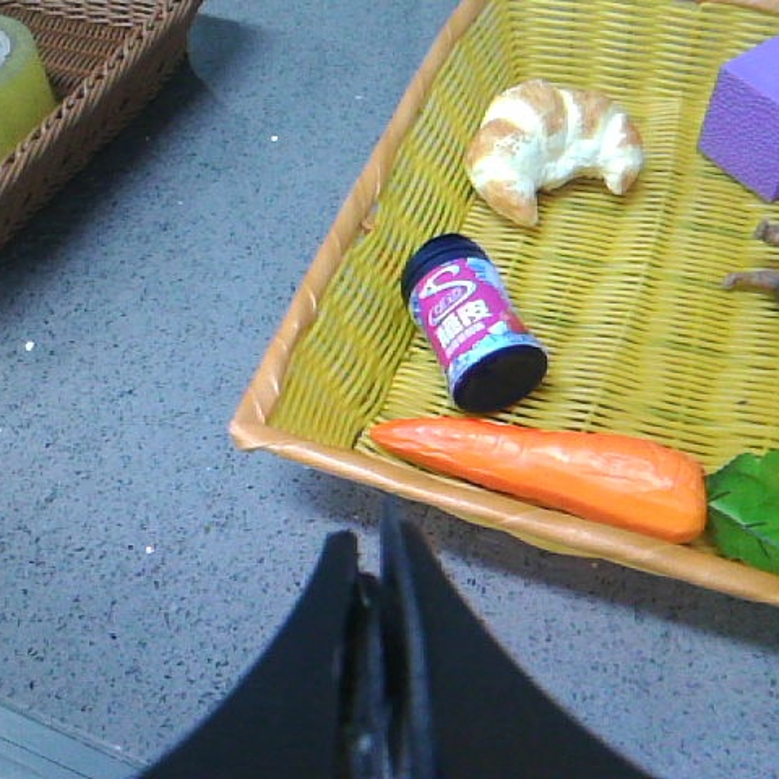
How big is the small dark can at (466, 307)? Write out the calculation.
Physical span ≈ 8.8 cm
Opposite edges: (432, 239), (513, 402)
Apparent span = √((513 − 432)² + (402 − 239)²) = 182 px
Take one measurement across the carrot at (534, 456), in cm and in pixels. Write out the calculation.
Physical span ≈ 12.7 cm
Opposite edges: (398, 420), (704, 502)
Apparent span = √((704 − 398)² + (502 − 420)²) = 317 px
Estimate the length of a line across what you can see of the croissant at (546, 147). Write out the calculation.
Physical span ≈ 9.6 cm
Opposite edges: (468, 174), (629, 119)
Apparent span = √((629 − 468)² + (174 − 119)²) = 170 px
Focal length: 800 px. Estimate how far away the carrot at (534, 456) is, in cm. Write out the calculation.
Depth = focal length × physical span ÷ apparent span = 800 × 12.7 ÷ 317 = 32.1 cm
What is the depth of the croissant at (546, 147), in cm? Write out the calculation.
Depth = focal length × physical span ÷ apparent span = 800 × 9.6 ÷ 170 = 45.2 cm
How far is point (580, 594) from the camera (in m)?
0.335
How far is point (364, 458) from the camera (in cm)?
29.7
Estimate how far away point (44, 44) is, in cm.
60.1
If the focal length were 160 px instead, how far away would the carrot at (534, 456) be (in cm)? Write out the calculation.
Depth = focal length × physical span ÷ apparent span = 160 × 12.7 ÷ 317 = 6.4 cm
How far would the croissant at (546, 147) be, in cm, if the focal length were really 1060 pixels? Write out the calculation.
Depth = focal length × physical span ÷ apparent span = 1060 × 9.6 ÷ 170 = 59.9 cm
